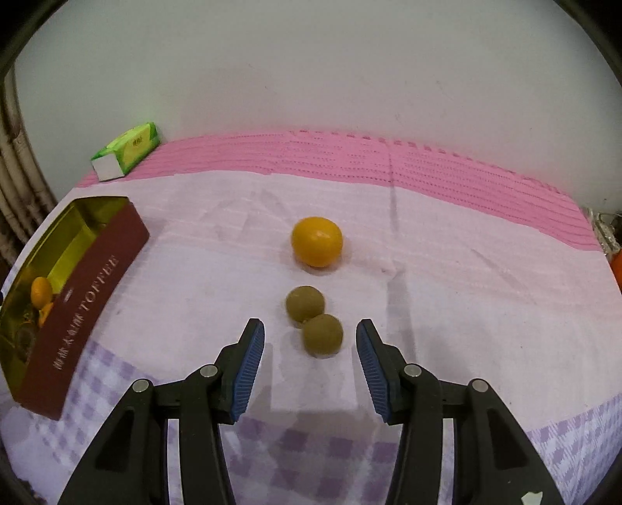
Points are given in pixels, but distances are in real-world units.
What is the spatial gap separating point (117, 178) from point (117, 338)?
36.6 centimetres

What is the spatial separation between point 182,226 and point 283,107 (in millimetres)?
259

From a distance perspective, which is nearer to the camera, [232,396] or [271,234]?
[232,396]

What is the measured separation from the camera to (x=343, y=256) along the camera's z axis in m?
0.189

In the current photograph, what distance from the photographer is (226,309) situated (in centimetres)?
16.1

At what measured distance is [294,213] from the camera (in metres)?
0.224

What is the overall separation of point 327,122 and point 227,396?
389 mm

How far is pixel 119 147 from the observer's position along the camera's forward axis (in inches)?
11.49

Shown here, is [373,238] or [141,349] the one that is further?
[373,238]

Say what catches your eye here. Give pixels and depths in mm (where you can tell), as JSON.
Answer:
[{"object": "green tissue pack", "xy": [126, 150], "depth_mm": 312}, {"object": "gold tin", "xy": [84, 311]}, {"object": "cloth-covered counter", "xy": [447, 295], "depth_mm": 163}, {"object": "small brown fruit", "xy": [323, 335], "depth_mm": 129}, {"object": "orange", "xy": [317, 241], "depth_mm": 164}]

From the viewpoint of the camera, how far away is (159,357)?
0.135 m

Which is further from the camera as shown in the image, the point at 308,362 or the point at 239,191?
the point at 239,191

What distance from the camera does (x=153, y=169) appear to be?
0.324 meters

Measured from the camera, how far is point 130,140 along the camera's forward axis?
0.313 meters

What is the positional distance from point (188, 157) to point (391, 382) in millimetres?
411

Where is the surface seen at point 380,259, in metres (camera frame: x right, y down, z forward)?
(0.056, -0.004, 0.185)

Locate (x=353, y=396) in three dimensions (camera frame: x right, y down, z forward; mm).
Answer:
(26, 78, 123)

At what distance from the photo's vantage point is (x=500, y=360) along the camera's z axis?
0.411ft
